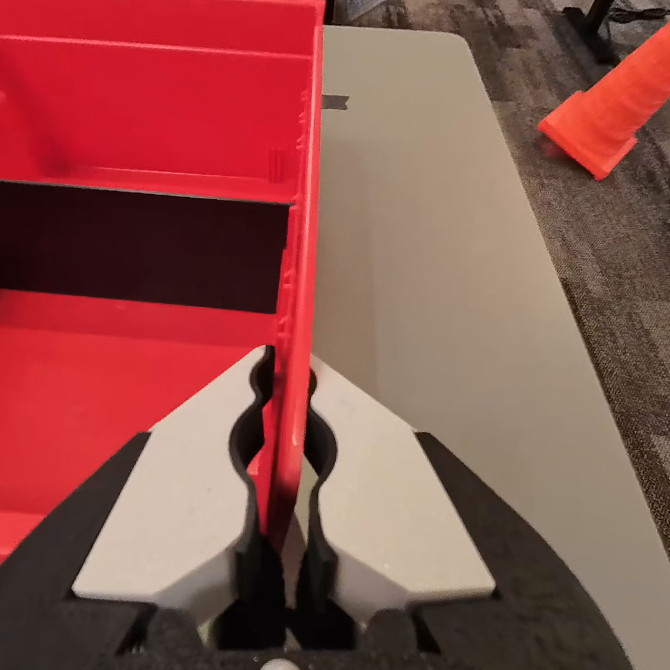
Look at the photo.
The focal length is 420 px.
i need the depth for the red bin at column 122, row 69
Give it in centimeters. Its depth is about 27.8 centimeters.
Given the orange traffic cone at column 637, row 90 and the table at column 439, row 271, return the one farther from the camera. The orange traffic cone, by depth.
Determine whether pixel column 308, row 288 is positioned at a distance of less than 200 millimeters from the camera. Yes.
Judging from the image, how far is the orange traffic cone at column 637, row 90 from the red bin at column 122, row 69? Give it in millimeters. I'd say 1738 millimeters.
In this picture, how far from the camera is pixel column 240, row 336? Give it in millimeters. Approximately 238 millimeters.
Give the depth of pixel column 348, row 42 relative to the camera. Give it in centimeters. Its depth is about 50.0 centimeters.
